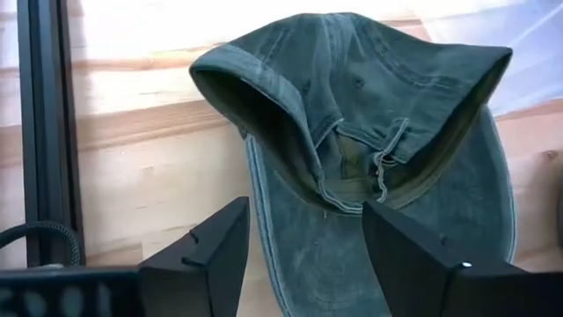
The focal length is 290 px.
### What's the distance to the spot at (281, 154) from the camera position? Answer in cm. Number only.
17

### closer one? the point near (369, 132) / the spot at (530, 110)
point near (369, 132)

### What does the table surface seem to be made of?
It seems to be made of wood.

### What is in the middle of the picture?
It is a dark bluish-green fabric item with stitched seams.

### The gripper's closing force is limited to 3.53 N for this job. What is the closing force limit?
3.53 N

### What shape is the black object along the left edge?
It is long, straight and narrow, like a bar.

